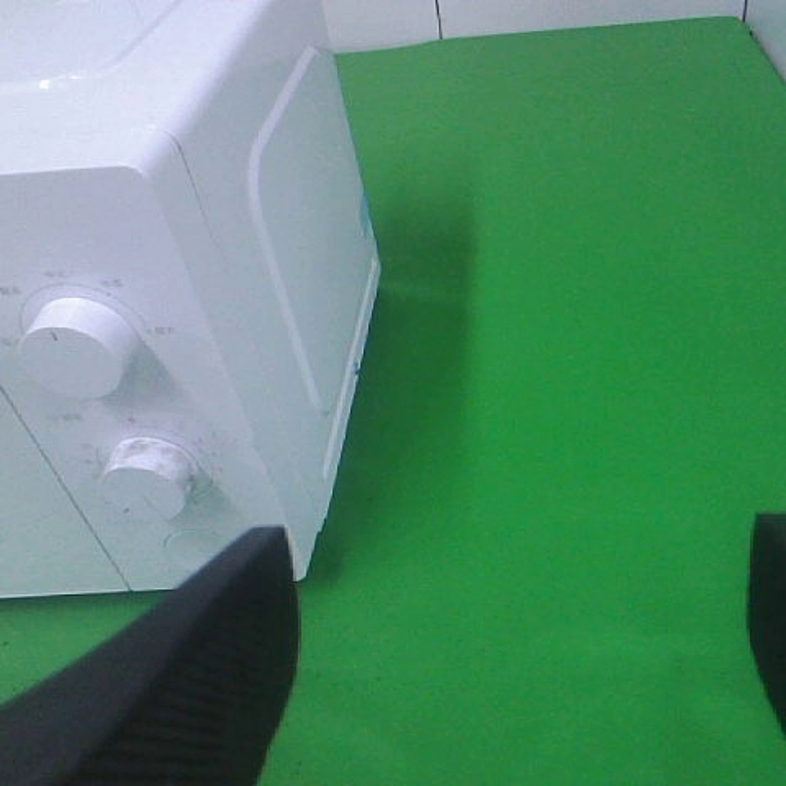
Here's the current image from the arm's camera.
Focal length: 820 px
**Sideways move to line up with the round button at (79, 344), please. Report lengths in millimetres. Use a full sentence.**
The arm's lateral step to align the jaws with the round button at (79, 344) is 156 millimetres left.

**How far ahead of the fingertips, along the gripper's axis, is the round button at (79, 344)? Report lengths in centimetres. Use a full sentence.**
The fingertips would draw even with the round button at (79, 344) after a forward move of 18.9 centimetres.

